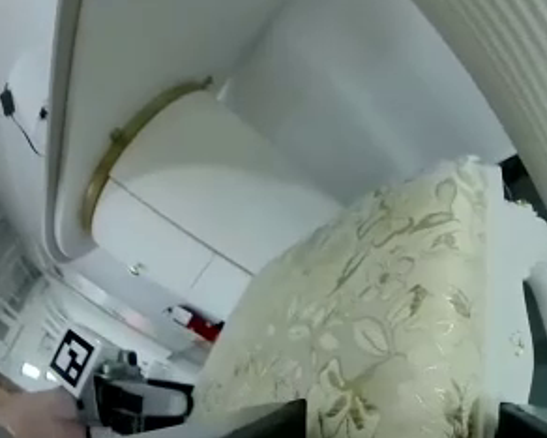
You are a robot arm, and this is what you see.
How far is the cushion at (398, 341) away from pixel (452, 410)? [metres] They're about 0.029 m apart.
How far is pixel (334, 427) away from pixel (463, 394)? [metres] They're about 0.048 m apart.
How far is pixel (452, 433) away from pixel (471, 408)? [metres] They're about 0.009 m apart.
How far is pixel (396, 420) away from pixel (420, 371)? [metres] They're about 0.017 m apart.
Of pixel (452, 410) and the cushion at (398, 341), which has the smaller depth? Looks like pixel (452, 410).
